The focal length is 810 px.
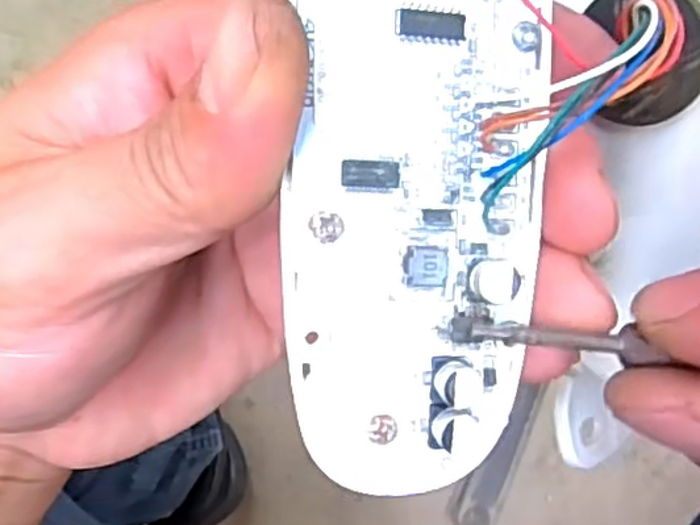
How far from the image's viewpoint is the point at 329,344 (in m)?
0.122

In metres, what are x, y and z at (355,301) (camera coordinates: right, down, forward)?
(0.001, 0.006, 0.122)

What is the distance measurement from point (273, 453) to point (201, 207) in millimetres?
586

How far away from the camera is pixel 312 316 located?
0.121 meters

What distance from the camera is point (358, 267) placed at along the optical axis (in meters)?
0.122

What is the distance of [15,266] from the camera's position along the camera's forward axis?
4.97 inches

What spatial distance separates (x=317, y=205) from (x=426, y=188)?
0.017 meters

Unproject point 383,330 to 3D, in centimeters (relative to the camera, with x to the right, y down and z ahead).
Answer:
(0.5, 1.0, 12.4)

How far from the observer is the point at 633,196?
0.155 m

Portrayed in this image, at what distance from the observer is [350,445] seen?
0.124 meters

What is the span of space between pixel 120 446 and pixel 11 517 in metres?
0.033

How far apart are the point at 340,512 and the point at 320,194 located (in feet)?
2.005

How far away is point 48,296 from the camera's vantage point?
0.128m

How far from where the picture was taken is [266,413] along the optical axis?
0.678m

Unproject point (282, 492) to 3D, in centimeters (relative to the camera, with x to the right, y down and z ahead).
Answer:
(-5.6, 19.1, 68.7)

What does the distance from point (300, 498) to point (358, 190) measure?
0.605 m

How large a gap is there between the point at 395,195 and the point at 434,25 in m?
0.026

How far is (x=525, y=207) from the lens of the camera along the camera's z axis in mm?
126
